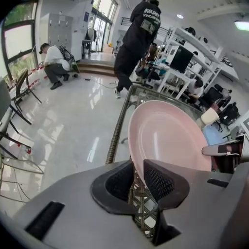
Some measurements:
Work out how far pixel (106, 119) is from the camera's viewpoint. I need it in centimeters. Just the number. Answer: 105.7
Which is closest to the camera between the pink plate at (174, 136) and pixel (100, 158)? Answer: pink plate at (174, 136)
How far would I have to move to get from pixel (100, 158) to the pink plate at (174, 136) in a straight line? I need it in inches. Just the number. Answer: 31.5
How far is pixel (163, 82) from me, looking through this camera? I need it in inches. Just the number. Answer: 47.3
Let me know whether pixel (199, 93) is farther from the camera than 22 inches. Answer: Yes.
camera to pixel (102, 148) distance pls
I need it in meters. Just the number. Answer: 0.828
